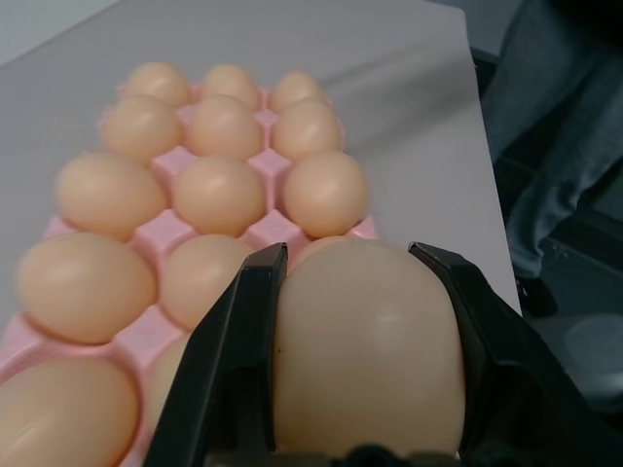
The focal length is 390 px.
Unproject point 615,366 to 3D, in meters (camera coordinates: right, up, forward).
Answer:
(0.246, -0.107, 0.307)

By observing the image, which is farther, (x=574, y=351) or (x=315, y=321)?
(x=574, y=351)

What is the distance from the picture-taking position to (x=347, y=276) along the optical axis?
7.5 centimetres

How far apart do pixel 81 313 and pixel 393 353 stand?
108 mm

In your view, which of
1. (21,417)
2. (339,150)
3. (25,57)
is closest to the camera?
(21,417)

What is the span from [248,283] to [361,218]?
0.109m

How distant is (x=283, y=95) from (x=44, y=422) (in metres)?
0.201

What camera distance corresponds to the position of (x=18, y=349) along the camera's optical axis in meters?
0.118

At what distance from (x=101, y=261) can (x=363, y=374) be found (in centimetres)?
10.8

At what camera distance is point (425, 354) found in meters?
0.065

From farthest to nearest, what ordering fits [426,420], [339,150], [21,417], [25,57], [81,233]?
[25,57] > [339,150] > [81,233] > [21,417] > [426,420]

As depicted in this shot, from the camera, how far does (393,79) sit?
1.142 ft

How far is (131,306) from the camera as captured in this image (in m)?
0.131

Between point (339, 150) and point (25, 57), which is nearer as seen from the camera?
point (339, 150)

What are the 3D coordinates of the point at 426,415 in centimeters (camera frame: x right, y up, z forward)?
(1.9, -3.0, 6.3)

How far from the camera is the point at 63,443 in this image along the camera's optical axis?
98mm

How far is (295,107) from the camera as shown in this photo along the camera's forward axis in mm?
209

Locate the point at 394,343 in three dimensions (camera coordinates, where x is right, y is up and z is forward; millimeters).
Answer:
(14, -19, 66)

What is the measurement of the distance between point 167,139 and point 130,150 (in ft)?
0.061

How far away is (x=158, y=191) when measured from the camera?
16.9 centimetres

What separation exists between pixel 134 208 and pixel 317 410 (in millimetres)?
127

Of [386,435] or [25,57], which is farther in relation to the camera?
[25,57]

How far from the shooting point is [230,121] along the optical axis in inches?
7.72
